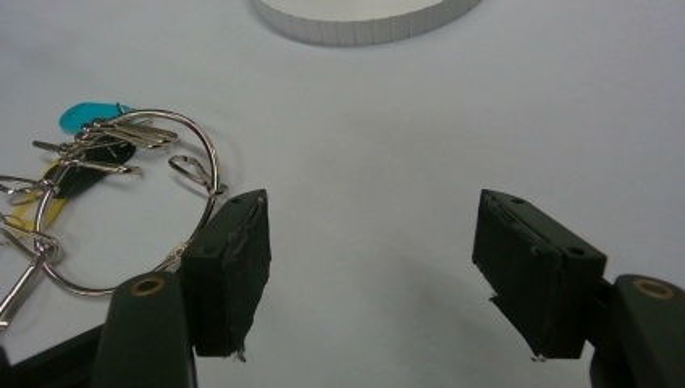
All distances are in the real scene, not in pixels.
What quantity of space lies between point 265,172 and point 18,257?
0.392 ft

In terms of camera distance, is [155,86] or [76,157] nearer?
[76,157]

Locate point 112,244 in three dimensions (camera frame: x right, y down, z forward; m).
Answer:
(-0.104, 0.023, 0.158)

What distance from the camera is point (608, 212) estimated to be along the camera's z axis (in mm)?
137

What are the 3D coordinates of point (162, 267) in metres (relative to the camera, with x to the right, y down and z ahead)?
(-0.074, 0.030, 0.144)

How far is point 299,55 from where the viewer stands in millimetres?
207

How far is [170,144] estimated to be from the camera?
184 millimetres

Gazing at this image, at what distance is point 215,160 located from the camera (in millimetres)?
166

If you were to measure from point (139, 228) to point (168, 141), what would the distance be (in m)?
0.047

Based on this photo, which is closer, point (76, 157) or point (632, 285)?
point (632, 285)

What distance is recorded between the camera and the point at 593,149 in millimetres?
151

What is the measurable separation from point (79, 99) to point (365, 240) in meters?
0.200

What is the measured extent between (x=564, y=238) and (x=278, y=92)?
0.161m

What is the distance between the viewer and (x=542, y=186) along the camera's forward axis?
0.146m

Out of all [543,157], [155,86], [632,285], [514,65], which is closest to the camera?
[632,285]

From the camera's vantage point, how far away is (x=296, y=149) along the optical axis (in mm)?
172

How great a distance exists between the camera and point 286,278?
0.460 feet
